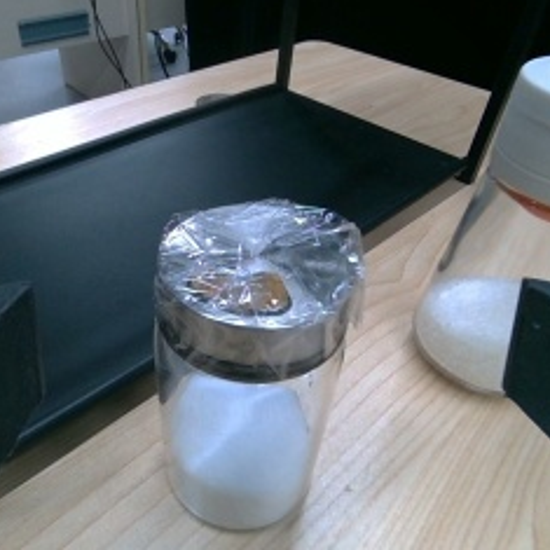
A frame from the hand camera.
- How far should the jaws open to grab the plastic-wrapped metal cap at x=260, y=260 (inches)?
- About 2.1 in.
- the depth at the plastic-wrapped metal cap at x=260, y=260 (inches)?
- Estimated at 5.5 in.
